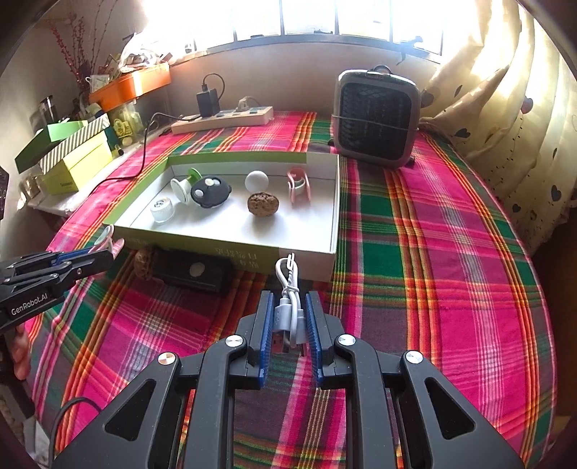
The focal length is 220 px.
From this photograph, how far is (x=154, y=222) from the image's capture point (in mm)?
223

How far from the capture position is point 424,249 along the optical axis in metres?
0.180

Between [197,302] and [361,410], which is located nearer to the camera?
[361,410]

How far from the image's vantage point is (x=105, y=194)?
0.297m

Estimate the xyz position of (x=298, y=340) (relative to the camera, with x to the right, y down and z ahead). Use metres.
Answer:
(0.006, 0.049, 0.103)

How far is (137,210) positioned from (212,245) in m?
0.157

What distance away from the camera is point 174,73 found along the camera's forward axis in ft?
1.557

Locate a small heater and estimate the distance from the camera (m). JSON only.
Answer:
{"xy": [377, 119], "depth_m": 0.232}

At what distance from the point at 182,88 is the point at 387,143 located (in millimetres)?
632

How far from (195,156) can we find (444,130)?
526mm

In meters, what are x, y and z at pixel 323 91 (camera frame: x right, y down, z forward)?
(0.094, -0.385, 0.467)

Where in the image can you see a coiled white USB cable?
(287, 299)

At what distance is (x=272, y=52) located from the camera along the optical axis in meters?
0.416

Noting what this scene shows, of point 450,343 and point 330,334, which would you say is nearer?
point 330,334

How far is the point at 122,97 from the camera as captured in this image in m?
0.371

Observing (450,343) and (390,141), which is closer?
(450,343)

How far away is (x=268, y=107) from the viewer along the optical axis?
1.451 ft

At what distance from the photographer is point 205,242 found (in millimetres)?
156

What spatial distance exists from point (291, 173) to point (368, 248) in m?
0.116
